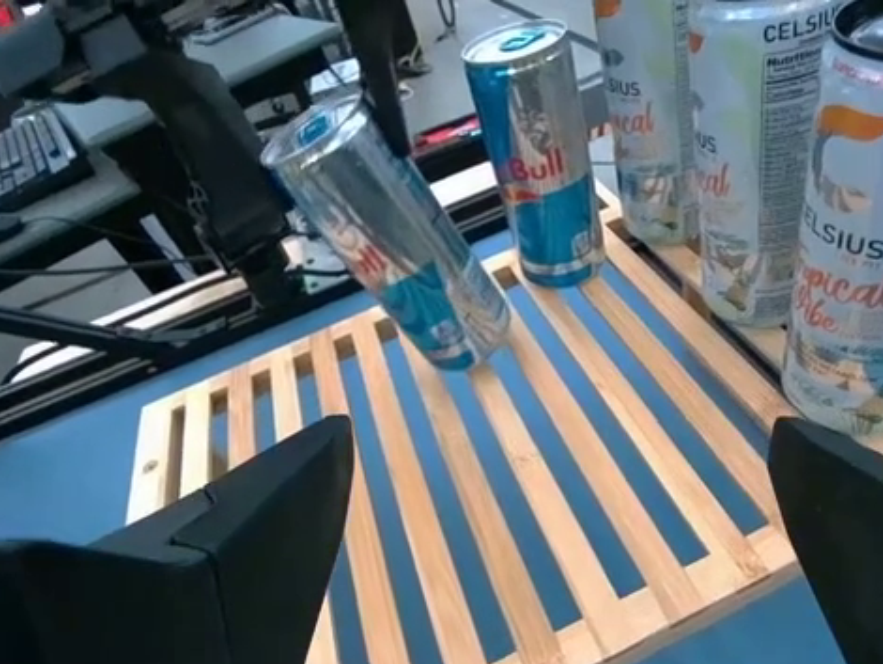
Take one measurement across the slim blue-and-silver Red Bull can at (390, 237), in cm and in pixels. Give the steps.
True span ≈ 5.2 cm
Endpoints: (348, 268), (439, 201)
Apparent span = √((439 - 348)² + (268 - 201)²) = 113 px
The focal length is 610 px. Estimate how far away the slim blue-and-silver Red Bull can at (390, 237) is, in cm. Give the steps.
Distance from the camera = focal length × true span / apparent span = 610 × 5.2 / 113 = 28.1 cm
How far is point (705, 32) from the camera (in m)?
0.218
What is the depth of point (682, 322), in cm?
31.7
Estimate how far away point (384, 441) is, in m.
0.309
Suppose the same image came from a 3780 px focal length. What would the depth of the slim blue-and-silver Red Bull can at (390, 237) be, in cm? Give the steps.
Distance from the camera = focal length × true span / apparent span = 3780 × 5.2 / 113 = 173.9 cm
